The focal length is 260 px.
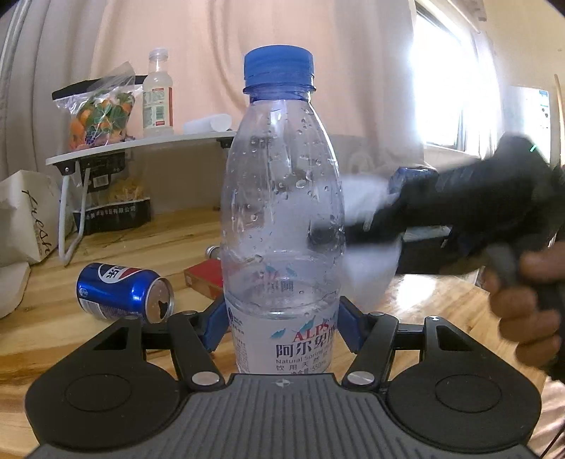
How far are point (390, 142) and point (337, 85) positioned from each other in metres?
0.314

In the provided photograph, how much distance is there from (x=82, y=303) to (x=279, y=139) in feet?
0.899

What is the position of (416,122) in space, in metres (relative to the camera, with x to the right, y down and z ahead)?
(0.596, -0.516, 0.986)

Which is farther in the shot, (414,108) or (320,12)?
(414,108)

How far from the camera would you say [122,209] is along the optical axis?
21.88 inches

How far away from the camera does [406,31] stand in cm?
84.9

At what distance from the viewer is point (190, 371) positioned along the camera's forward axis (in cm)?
6.2

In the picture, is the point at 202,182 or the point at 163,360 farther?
the point at 202,182

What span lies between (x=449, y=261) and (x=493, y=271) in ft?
0.129

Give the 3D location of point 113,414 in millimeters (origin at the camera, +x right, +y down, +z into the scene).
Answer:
(-38, 39, 40)

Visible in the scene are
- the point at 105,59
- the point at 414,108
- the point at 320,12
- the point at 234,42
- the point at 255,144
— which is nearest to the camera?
the point at 255,144

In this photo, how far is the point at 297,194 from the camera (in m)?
0.095

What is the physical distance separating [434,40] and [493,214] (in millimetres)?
2152

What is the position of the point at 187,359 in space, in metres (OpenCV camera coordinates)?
(-0.028, 0.035, 0.068)

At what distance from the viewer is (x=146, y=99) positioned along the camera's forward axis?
389 millimetres

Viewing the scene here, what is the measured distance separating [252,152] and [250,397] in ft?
0.263

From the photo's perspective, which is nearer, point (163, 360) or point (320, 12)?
point (163, 360)

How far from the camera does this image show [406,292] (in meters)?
0.307

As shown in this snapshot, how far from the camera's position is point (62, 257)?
1.117 feet

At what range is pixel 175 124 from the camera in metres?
0.631

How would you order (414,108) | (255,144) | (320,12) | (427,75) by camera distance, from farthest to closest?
(427,75) > (414,108) > (320,12) > (255,144)

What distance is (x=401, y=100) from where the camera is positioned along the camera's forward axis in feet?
3.020

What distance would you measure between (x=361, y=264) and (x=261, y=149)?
3.46 inches
